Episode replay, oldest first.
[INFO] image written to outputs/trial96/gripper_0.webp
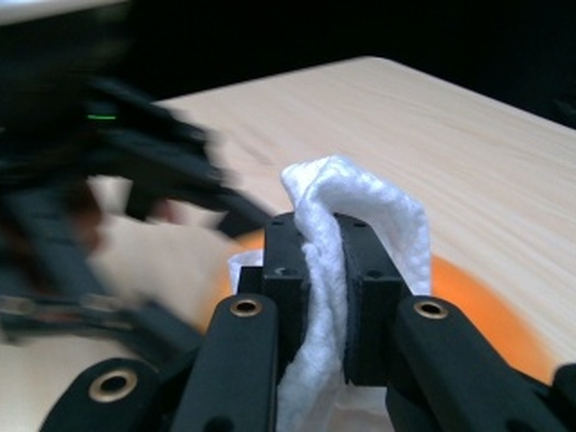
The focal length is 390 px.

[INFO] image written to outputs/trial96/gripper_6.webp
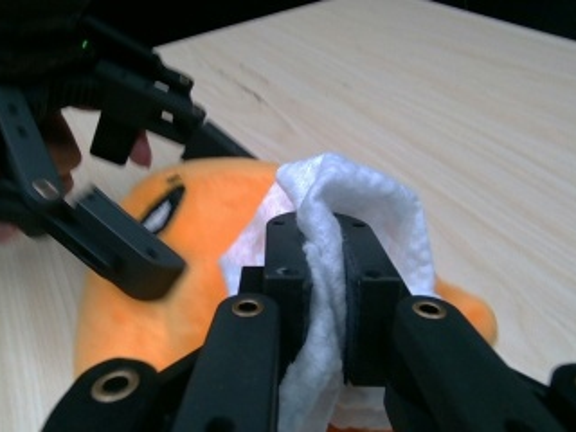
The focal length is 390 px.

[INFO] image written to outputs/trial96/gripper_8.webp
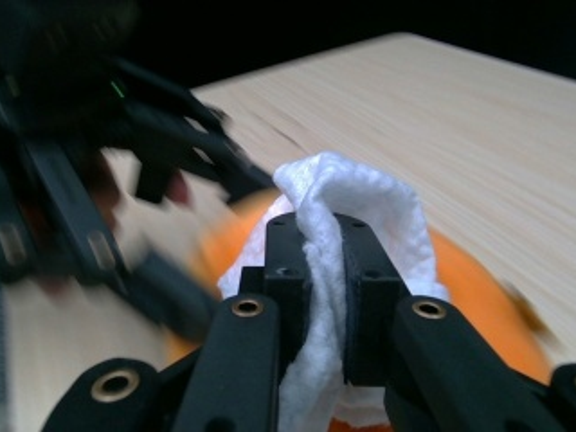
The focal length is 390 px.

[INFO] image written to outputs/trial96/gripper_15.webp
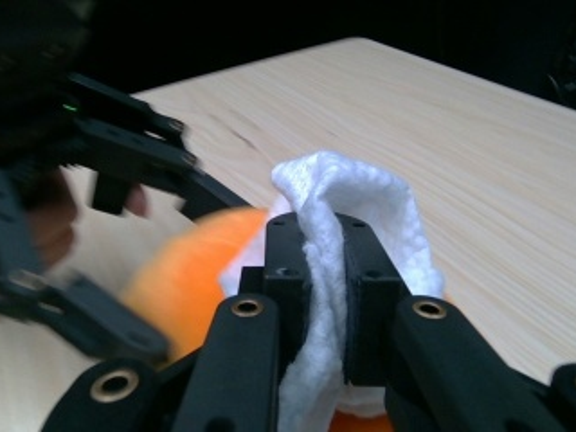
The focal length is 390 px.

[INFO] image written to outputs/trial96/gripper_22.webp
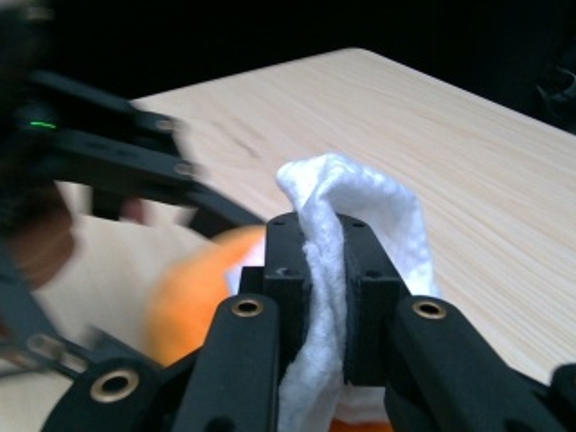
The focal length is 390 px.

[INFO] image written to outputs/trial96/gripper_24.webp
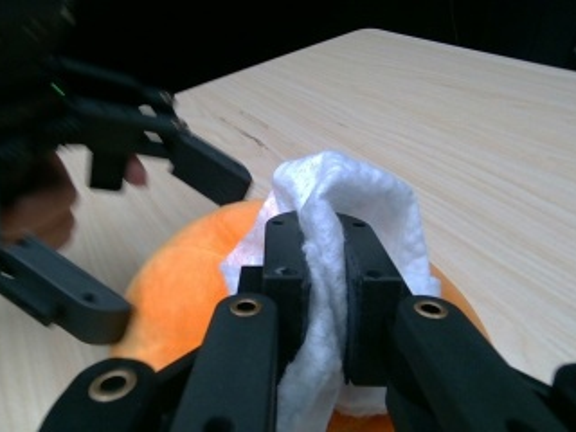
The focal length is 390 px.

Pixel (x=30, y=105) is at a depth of 156mm.
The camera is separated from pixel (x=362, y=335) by 74mm.
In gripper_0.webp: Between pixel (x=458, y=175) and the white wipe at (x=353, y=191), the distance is 300mm.
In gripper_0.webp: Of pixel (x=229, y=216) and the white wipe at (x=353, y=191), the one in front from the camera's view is the white wipe at (x=353, y=191).
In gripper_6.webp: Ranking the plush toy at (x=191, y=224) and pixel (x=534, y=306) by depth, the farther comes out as pixel (x=534, y=306).
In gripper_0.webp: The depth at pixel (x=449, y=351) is 58mm.
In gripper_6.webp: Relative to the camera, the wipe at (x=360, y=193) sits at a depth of 111mm.
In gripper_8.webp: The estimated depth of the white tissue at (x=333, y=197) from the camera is 110mm.
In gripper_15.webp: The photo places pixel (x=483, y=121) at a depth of 431mm.
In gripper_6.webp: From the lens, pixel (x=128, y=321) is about 101mm away.
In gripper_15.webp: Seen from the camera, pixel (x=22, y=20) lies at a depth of 130mm.
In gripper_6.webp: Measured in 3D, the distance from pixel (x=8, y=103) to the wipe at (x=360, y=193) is 120mm.
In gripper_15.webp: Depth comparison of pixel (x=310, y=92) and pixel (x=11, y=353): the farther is pixel (x=310, y=92).
